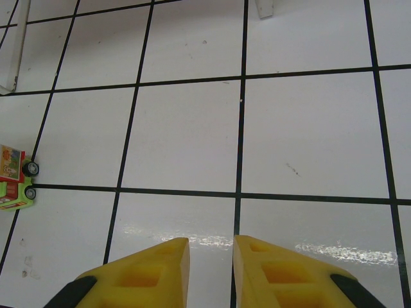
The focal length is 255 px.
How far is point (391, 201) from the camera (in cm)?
16.2
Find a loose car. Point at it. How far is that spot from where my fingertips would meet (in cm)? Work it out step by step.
Where the fingertips would meet: pixel (211, 250), depth: about 9.3 cm
Loose car: pixel (14, 179), depth: about 21.2 cm
Ahead = object depth - fingertip depth = 21.2 - 9.3 = 11.9 cm
Right of the fingertips: about -16.4 cm
Down from the fingertips: about -1.5 cm
Distance = sqrt(ahead^2 + right^2 + down^2) = sqrt(11.9^2 + (-16.4)^2 + (-1.5)^2) = 20.3 cm
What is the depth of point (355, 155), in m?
0.17
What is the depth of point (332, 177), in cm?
17.5
